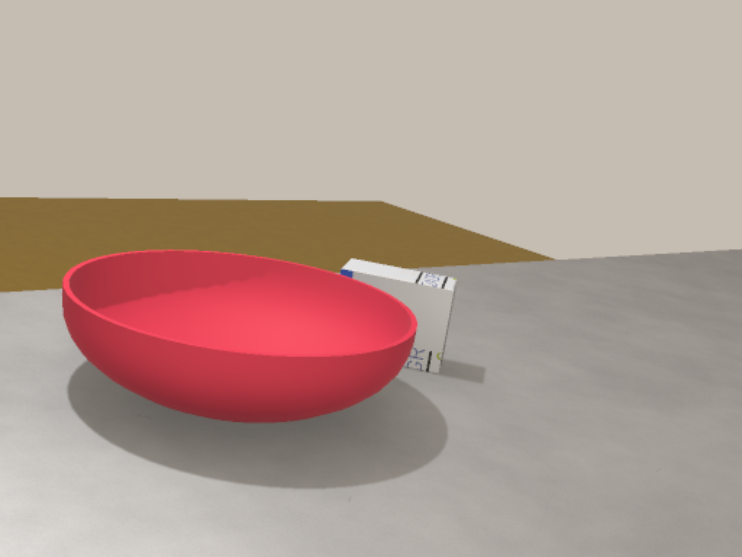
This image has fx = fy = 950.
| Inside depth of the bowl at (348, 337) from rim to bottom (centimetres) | 4.0 |
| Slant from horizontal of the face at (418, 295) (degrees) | 90 |
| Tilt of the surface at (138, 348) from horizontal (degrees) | 85 |
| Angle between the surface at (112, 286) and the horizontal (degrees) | 72 |
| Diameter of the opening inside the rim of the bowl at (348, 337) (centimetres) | 14.8 |
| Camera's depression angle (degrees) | 14 |
